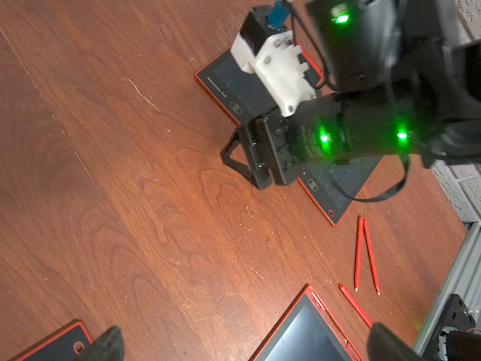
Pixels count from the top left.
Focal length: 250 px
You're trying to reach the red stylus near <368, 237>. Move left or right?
Right
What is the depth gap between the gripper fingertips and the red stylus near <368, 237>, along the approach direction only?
Approx. 10.8 inches
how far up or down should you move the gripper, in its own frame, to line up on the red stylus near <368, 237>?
Down: 6.5 inches
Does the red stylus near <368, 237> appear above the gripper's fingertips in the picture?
Yes
